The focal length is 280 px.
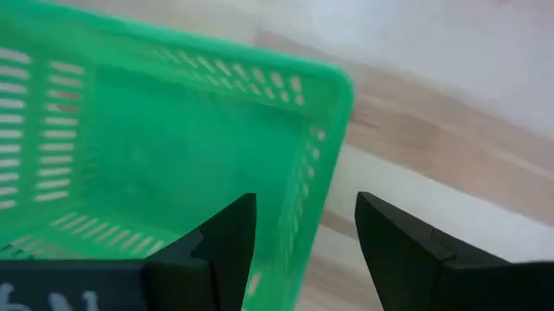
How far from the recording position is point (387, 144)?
0.478ft

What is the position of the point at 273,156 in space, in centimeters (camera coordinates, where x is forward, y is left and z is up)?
(15.3, 0.4, 0.0)

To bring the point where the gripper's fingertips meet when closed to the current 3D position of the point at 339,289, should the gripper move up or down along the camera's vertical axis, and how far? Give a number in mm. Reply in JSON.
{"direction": "down", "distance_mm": 57}

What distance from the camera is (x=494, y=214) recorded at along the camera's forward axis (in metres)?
0.142

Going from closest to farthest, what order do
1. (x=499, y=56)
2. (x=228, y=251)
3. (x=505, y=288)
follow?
(x=505, y=288)
(x=228, y=251)
(x=499, y=56)

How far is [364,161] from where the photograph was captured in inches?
5.84

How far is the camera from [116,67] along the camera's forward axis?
157 mm

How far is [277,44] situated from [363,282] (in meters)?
0.138

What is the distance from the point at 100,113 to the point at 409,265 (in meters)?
0.172

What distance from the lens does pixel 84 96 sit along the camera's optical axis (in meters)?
0.159

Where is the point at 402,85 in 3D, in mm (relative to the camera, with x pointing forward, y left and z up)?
(141, -61, 36)

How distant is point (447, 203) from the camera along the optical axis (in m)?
0.145

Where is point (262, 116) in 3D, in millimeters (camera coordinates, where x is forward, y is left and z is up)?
(151, 10, 22)

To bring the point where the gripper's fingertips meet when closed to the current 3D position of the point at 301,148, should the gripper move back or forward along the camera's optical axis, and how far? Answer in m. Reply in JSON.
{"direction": "forward", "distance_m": 0.041}

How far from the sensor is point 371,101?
0.474ft

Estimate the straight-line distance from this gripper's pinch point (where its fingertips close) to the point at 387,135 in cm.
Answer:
6.5

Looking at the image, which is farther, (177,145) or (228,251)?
(177,145)

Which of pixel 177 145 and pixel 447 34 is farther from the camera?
pixel 177 145

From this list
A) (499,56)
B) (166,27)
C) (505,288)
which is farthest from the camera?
(166,27)

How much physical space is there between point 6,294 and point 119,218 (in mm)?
148

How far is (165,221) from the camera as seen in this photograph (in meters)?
0.166

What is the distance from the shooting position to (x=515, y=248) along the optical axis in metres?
0.143

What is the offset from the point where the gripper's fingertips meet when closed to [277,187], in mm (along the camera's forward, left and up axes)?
(46, 12, 1)

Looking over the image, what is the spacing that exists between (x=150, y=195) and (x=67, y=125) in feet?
0.199

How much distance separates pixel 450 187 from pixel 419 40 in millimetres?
76

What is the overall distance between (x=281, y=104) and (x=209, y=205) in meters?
0.070

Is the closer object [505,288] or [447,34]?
[505,288]
